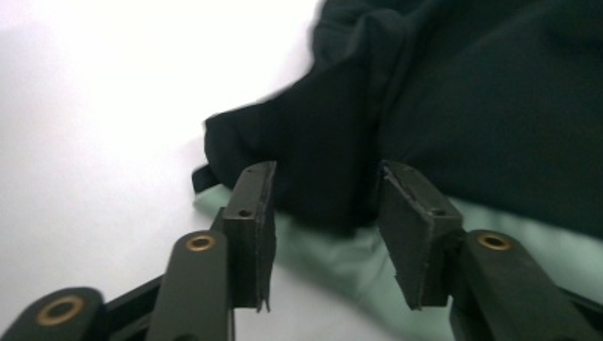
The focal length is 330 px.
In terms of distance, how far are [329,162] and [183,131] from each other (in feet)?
0.28

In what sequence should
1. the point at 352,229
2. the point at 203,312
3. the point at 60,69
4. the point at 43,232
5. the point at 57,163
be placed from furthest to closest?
the point at 60,69 → the point at 57,163 → the point at 43,232 → the point at 352,229 → the point at 203,312

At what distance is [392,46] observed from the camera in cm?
18.1

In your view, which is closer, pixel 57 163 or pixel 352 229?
pixel 352 229

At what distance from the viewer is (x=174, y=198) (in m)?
0.15

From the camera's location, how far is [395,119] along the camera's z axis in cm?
16.5

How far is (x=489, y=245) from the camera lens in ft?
0.22

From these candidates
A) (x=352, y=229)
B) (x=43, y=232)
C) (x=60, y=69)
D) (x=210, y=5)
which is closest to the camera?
(x=352, y=229)

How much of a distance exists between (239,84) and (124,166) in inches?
2.99

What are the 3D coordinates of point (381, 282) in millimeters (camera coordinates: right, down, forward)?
(24, 34, 101)

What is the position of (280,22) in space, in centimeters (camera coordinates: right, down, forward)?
(-1.4, -10.1, 22.3)

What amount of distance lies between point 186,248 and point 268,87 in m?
0.14

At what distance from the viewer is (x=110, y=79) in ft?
0.64

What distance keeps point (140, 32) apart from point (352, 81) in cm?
15.5

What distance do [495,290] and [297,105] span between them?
0.355 feet

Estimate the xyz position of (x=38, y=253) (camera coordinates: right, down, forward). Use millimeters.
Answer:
(-110, 35, 134)

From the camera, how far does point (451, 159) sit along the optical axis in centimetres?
14.4

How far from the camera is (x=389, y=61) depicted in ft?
0.58

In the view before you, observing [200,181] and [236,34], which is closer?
[200,181]

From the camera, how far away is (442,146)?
147 millimetres

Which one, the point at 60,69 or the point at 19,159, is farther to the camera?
the point at 60,69

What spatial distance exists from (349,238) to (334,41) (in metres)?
0.13

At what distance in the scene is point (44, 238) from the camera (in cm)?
13.8
